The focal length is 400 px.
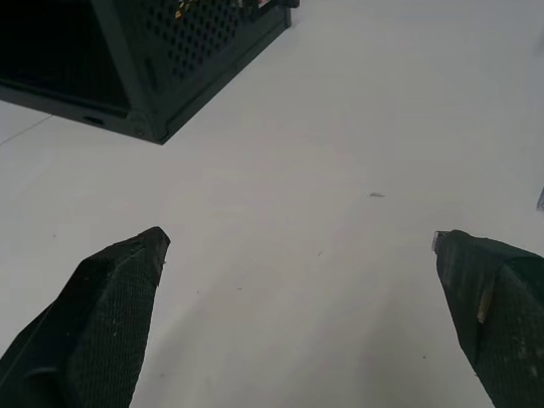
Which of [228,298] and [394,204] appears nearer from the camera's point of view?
[228,298]

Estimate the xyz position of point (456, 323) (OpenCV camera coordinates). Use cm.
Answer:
(4.2, 2.7, 9.0)

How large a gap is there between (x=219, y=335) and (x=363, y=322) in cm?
5.2

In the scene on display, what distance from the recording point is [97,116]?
0.240 metres

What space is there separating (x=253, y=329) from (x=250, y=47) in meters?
0.217

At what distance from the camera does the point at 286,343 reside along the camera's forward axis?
5.58 inches

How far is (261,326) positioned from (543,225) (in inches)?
5.11

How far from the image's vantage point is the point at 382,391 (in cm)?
11.9

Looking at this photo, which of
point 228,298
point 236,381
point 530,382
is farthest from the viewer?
point 228,298

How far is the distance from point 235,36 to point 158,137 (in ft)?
0.313

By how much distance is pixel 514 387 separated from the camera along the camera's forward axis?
0.069 metres

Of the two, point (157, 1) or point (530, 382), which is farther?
point (157, 1)

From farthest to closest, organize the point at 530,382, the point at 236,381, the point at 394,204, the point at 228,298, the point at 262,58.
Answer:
the point at 262,58 > the point at 394,204 > the point at 228,298 > the point at 236,381 > the point at 530,382

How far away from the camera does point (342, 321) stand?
0.471 feet

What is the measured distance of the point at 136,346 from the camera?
82 mm

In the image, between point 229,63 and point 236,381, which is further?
point 229,63

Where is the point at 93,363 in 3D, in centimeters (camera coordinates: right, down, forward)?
(-2.9, 2.6, 6.3)

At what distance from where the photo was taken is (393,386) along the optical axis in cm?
11.8

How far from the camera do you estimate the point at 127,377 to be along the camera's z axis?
0.251 ft

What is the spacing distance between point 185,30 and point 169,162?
75 mm

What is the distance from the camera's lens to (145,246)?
8.9 centimetres

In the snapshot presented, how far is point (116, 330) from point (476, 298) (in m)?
0.071

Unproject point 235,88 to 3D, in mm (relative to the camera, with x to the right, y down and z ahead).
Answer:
(-25, -79, 274)
